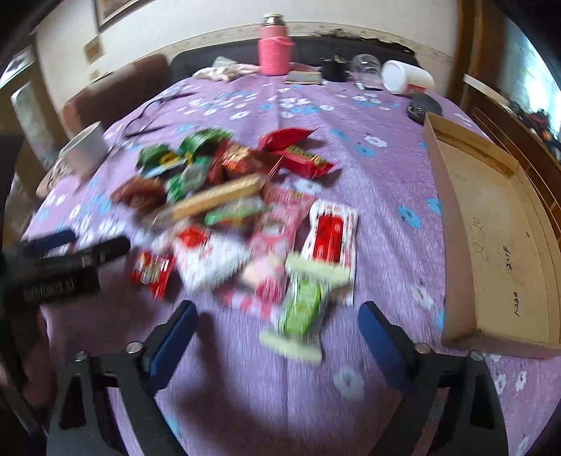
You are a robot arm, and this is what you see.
Query: Could you estimate how far the point at column 268, row 188 is from the camera in m? Answer in JSON.
Result: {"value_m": 0.148}
Query: How far is the point at column 174, row 113 from me, looking through this camera in m? Answer in JSON.
Result: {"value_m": 0.321}
Query: Please estimate how far the point at column 268, row 188 lies from the point at column 262, row 335. (Unit: m) Answer in JSON.
Result: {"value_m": 0.096}
